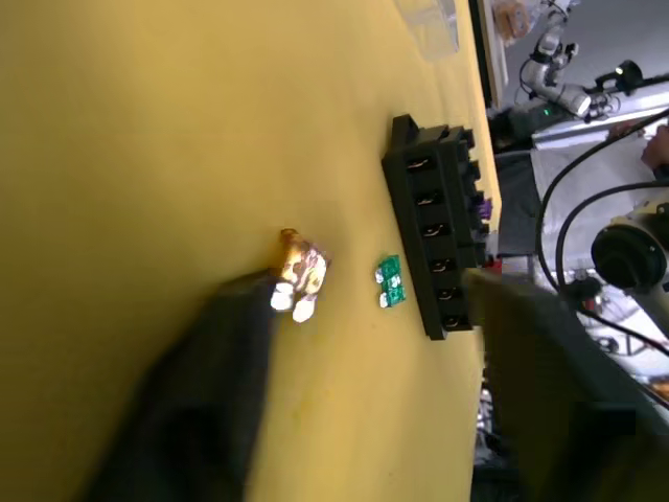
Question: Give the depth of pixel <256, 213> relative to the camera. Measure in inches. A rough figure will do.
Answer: 4 inches

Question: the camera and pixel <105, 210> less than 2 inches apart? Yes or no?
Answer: No

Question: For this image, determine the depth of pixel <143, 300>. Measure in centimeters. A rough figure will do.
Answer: 7 centimeters

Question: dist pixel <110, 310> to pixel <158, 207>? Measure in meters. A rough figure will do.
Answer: 0.02 meters

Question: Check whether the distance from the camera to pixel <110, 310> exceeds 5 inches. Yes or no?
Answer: No

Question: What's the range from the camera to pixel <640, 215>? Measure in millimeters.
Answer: 344 millimeters

